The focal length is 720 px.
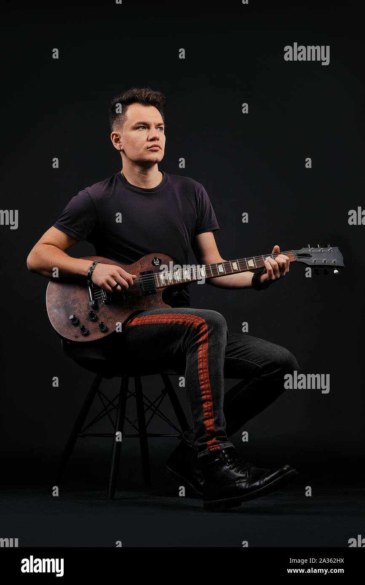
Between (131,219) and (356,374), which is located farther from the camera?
(356,374)

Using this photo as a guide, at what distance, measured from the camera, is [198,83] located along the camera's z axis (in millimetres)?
4652

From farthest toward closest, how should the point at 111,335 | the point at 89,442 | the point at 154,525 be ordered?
1. the point at 89,442
2. the point at 111,335
3. the point at 154,525

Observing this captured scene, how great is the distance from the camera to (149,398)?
175 inches

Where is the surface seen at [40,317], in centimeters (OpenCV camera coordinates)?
(-87, 15, 444)

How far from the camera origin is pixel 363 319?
4500 millimetres

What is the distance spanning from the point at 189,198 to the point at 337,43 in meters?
1.99

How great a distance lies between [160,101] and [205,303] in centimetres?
153

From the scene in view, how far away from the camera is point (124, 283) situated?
9.44ft

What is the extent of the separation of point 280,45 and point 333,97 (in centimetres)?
48

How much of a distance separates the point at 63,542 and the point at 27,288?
2.47m

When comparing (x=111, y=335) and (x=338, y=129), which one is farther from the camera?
(x=338, y=129)

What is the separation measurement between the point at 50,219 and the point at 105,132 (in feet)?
2.20

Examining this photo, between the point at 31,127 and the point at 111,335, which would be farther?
the point at 31,127

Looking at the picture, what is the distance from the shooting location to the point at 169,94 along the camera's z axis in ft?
15.2

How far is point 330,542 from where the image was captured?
2.19 m

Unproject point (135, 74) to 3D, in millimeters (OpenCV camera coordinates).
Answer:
(-303, -1396, 4633)

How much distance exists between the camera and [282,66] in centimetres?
464

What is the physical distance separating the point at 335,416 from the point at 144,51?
2603mm

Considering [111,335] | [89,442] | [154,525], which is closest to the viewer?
[154,525]

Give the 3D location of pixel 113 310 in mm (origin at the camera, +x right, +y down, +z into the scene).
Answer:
(-279, 74, 2926)

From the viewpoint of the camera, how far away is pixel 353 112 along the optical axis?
4590 millimetres

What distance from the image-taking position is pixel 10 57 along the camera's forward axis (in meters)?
4.61
